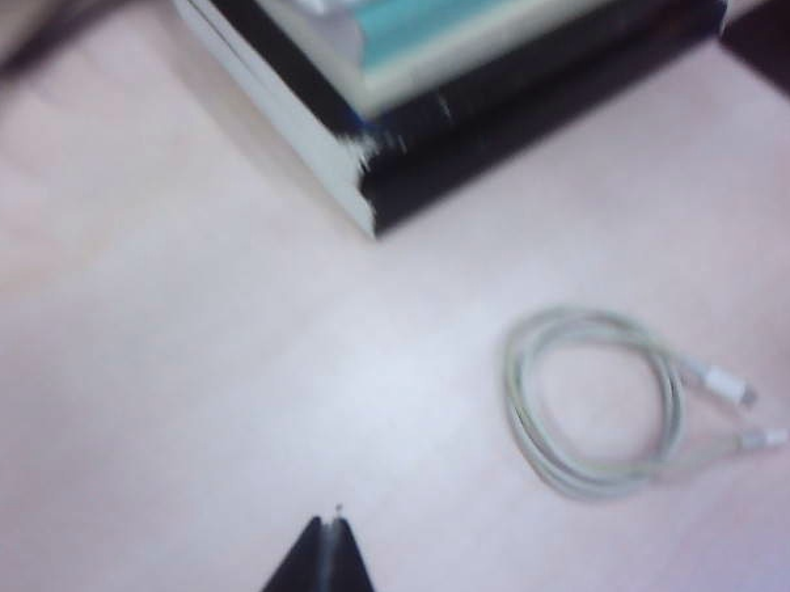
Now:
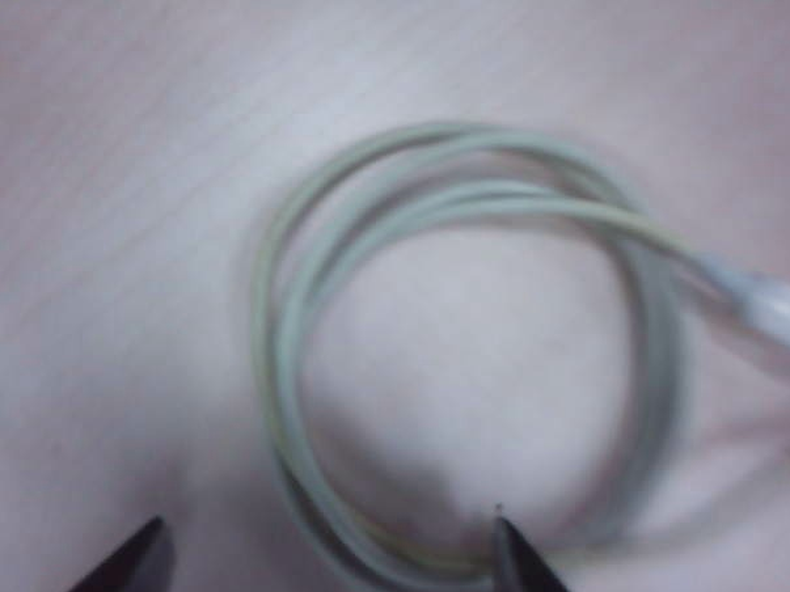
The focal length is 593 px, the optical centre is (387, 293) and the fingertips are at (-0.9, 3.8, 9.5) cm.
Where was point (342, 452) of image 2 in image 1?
[547, 413]
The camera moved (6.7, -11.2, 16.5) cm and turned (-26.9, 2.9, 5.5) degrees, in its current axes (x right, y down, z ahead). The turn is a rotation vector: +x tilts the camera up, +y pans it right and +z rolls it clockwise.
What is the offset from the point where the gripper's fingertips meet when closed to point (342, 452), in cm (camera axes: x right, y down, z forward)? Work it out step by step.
In image 1: (547, 413)
Lens distortion: small
Corrected for the turn = (547, 413) rotated by (26.9, -2.9, -5.5) degrees = (515, 115)
Parallax in y = 115 − 452 = -337 px
Pixels from centre = 115 − 293 = -178 px
Depth = (focal length × move down − pixels from centre × move ahead) / parallax = (593 × (-11.2) − (-178) × 16.5) / (-337) = (-6641.6 − (-2937)) / (-337) = -3704.6 / (-337) = 11.0 cm
Right of the camera = (x − centre x) × depth / focal length = (342 − 387) × 11.0 / 593 = -0.8 cm
Down from the camera = (y − centre y) × depth / focal length = (452 − 293) × 11.0 / 593 = 2.9 cm
Offset = (right, down, depth) − fingertips = (-0.8, 2.9, 11.0) − (-0.9, 3.8, 9.5) = (0.1, -0.9, 1.5) cm
If I closed now, would that point be between the fingertips? no
